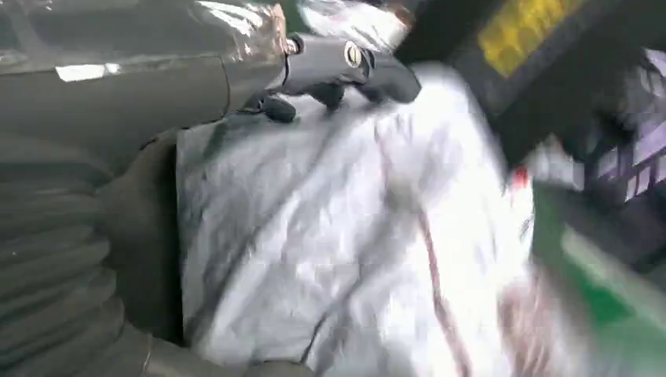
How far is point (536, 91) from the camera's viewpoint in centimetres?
27.3

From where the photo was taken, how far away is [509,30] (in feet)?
0.858

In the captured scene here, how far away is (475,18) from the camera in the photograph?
0.267 metres

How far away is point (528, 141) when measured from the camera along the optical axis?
0.292 meters

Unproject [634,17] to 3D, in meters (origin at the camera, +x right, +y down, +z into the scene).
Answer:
(0.204, -0.117, 0.228)

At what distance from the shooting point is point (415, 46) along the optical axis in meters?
0.297

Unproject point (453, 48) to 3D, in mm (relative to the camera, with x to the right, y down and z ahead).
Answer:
(102, -119, 284)

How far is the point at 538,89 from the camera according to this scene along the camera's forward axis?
0.271 m

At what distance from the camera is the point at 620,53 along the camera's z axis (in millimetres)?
240

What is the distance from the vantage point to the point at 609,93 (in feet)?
0.828

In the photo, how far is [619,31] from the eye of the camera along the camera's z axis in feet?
0.770
